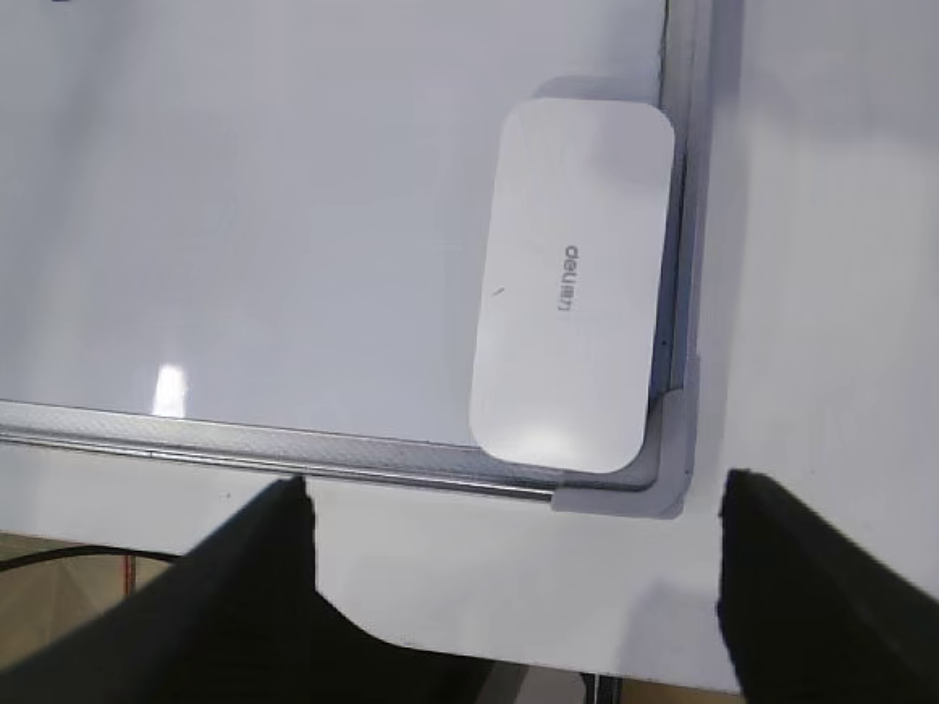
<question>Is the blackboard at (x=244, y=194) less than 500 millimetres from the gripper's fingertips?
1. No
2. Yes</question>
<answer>2. Yes</answer>
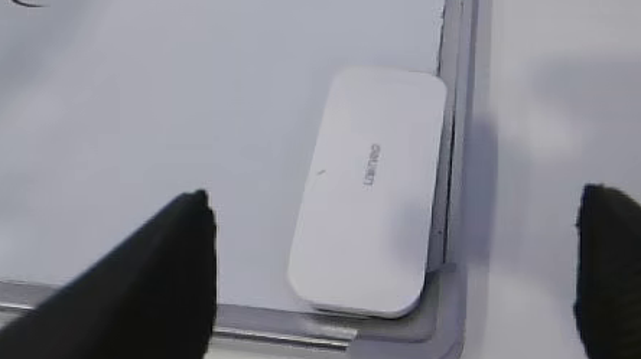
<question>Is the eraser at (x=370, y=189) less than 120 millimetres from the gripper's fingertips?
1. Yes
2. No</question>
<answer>2. No</answer>
